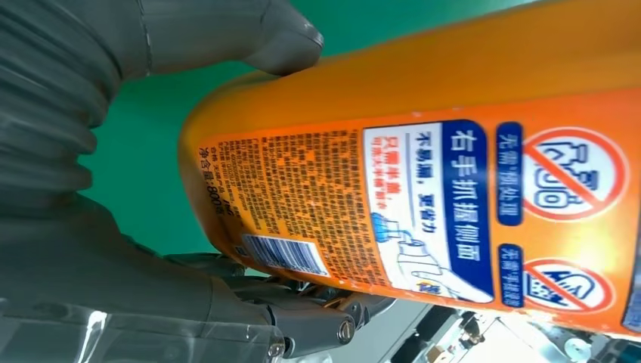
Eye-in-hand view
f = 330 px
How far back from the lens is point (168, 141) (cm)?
25.1
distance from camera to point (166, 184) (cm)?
27.1
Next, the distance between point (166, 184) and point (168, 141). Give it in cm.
4.1
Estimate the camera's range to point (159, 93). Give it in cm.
22.8
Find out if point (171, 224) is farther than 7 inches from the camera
yes
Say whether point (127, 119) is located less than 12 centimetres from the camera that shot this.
no
